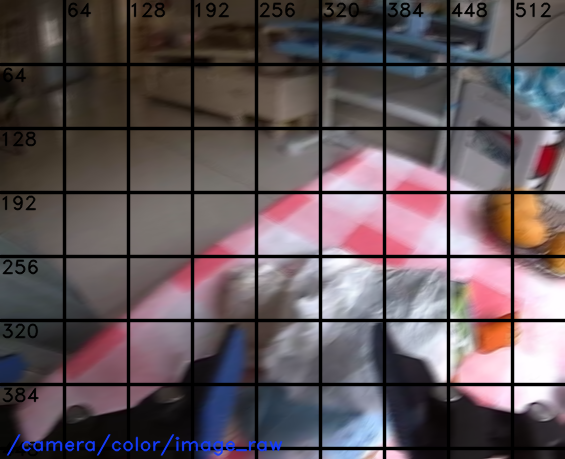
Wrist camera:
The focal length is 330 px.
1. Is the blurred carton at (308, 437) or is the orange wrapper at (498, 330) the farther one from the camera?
The more distant is the orange wrapper.
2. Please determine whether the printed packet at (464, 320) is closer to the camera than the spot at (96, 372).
Yes.
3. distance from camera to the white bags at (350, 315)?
14.4 cm.
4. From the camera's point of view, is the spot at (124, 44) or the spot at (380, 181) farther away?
That's the spot at (124, 44).
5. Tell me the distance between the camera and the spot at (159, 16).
Approximately 214.0 cm.
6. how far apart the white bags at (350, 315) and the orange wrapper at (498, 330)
Somewhere around 13.5 cm.
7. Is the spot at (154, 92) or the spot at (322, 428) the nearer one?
The spot at (322, 428), it seems.
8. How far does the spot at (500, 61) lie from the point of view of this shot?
About 86.6 cm from the camera.
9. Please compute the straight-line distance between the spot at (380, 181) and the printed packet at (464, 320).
Roughly 25.4 cm.
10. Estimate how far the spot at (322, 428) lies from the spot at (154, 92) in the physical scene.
Roughly 260.2 cm.
